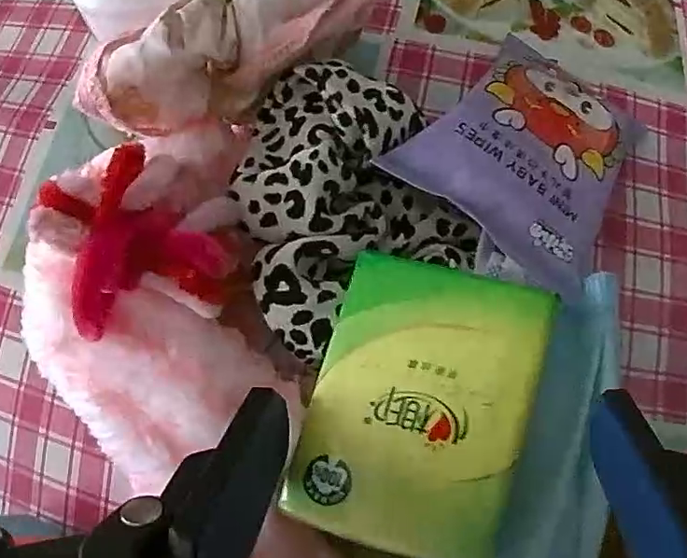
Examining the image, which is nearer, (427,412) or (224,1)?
(427,412)

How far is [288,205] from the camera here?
0.446ft

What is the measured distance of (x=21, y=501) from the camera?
0.155m

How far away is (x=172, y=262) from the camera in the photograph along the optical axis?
12.5 centimetres

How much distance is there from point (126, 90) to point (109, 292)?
5.0 centimetres

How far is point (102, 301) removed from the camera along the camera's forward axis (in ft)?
0.430

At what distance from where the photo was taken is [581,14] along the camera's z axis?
20.3 centimetres

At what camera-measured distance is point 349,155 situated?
0.467ft

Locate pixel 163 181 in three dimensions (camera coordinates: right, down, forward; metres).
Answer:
(-0.042, -0.022, 0.128)

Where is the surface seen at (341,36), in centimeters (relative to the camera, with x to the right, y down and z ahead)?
(-0.2, -6.5, 14.6)

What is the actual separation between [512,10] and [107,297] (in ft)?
0.591

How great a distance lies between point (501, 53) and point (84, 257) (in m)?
0.157

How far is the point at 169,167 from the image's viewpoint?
0.129 m

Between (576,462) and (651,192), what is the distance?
110mm

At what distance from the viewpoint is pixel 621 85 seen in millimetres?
192

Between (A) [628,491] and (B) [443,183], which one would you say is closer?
(A) [628,491]

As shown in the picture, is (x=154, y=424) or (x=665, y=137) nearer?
(x=154, y=424)

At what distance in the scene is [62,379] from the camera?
0.140m

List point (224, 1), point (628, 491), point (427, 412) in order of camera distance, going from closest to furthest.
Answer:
point (628, 491), point (427, 412), point (224, 1)

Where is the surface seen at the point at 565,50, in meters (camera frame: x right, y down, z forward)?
(0.084, -0.088, 0.197)

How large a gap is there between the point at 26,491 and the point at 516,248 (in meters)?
0.167

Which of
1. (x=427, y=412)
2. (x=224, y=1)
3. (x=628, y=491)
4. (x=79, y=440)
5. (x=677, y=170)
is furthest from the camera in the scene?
(x=677, y=170)

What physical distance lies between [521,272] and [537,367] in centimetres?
3.4
